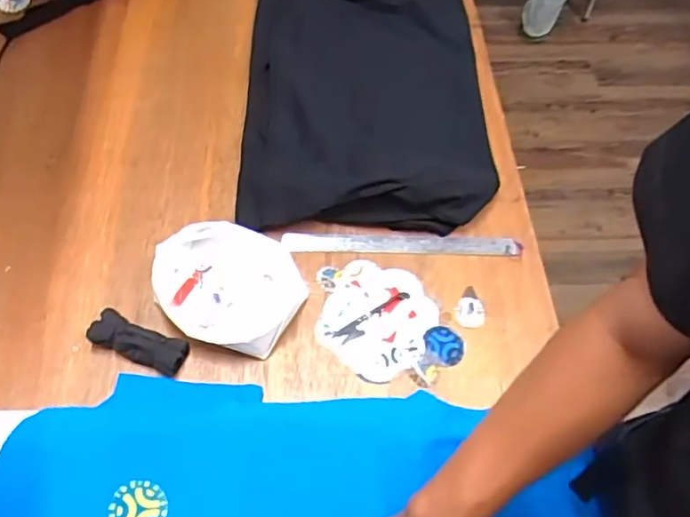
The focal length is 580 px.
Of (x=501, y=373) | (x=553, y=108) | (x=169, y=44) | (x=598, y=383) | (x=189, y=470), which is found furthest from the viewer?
(x=553, y=108)

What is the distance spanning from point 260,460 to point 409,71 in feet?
2.383

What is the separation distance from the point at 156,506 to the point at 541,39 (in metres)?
2.212

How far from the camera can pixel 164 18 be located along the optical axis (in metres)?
1.045

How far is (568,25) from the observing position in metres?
2.347

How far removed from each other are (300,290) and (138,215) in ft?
0.888

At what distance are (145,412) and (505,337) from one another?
0.466 metres

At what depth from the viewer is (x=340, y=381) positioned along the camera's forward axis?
2.436 ft

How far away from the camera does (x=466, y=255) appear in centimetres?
84.7

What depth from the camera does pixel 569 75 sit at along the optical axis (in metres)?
2.213

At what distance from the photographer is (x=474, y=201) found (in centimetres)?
85.5

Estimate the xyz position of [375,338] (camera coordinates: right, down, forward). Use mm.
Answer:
(39, 105, 770)

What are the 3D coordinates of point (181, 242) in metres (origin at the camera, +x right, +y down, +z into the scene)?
(-0.223, -0.022, 0.782)

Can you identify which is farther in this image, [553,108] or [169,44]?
[553,108]

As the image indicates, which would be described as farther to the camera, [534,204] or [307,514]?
[534,204]

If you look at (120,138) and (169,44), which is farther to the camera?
(169,44)

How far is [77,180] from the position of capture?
0.877 m

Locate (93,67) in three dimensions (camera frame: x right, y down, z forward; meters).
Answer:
(-0.431, -0.329, 0.972)

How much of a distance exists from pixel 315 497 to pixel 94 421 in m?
0.257

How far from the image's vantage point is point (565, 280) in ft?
5.907

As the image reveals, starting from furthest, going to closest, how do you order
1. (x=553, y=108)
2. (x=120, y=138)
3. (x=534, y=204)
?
(x=553, y=108) > (x=534, y=204) > (x=120, y=138)

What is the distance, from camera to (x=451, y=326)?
0.796 meters

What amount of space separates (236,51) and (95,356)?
59.9 centimetres
